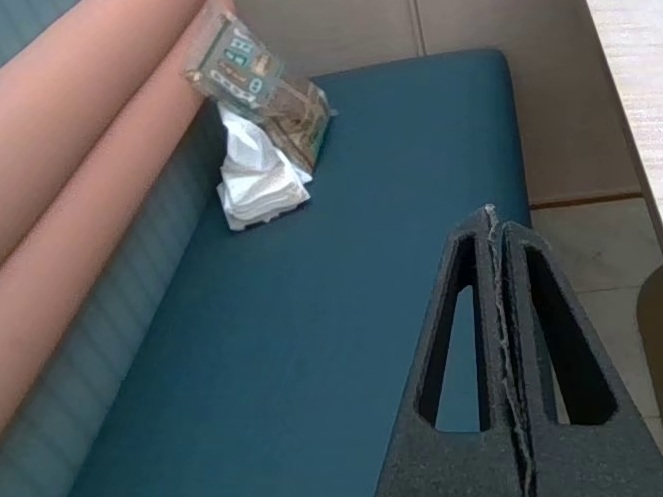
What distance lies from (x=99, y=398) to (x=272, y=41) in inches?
34.23

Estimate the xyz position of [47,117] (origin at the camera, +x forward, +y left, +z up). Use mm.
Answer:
(720, 287, 135)

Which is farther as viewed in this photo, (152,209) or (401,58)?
(401,58)

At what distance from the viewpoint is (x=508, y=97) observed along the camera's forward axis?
116.9 centimetres

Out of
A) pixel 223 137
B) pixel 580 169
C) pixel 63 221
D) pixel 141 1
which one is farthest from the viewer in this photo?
pixel 580 169

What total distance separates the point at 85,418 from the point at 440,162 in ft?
2.003

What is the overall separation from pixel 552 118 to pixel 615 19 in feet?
2.777

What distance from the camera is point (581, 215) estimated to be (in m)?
1.513

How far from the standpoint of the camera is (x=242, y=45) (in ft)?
3.591

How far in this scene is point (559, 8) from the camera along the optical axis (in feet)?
4.162

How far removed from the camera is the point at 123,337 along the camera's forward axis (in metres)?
0.869

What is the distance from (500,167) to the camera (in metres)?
0.977

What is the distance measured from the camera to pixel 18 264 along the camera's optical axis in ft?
2.162

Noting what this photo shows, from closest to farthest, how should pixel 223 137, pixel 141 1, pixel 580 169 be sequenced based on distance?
1. pixel 141 1
2. pixel 223 137
3. pixel 580 169

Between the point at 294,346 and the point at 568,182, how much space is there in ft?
3.262

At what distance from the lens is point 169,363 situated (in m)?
0.851

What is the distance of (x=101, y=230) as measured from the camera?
2.513 ft

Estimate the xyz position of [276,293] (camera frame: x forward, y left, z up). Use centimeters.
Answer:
(89.4, 7.0, -6.0)

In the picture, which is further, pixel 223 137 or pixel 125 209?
pixel 223 137

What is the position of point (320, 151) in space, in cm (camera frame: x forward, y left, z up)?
(114.7, 1.4, 16.9)

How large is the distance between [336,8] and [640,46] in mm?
881

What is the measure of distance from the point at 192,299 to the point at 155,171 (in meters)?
0.180

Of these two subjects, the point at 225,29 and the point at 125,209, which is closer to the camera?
the point at 125,209
